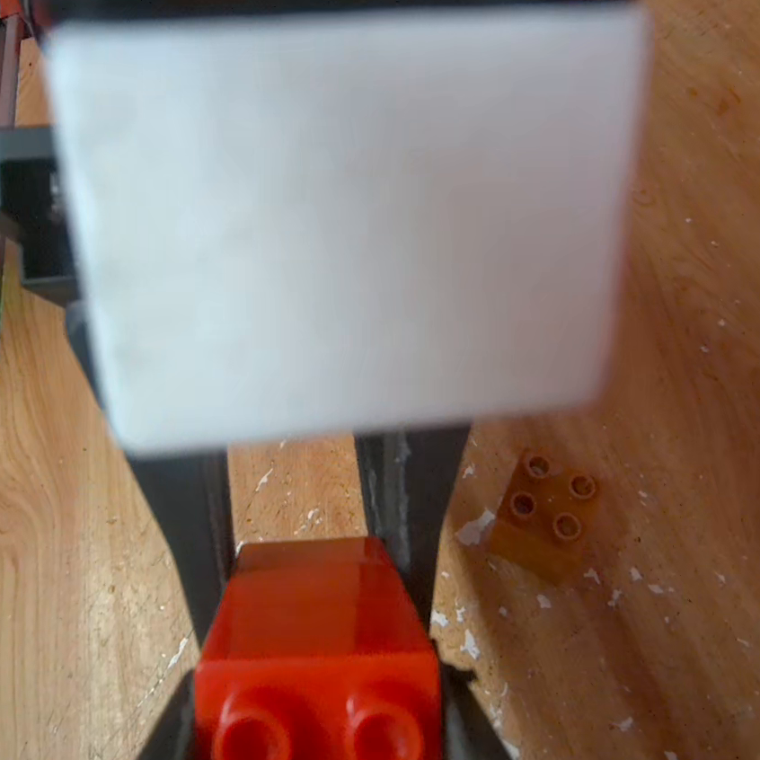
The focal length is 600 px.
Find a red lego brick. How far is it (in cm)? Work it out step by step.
Position in the image: (317, 676)
Opposite edges: (196, 729), (440, 723)
Apparent size = sqrt((440 - 196)**2 + (729 - 723)**2) = 244 px
Real size ~ 3.1 cm
Distance from the camera = focal length * real size / apparent size = 600 * 3.1 / 244 = 7.6 cm
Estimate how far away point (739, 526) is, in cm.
25.1
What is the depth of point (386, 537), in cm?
13.1
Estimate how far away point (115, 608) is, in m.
0.271
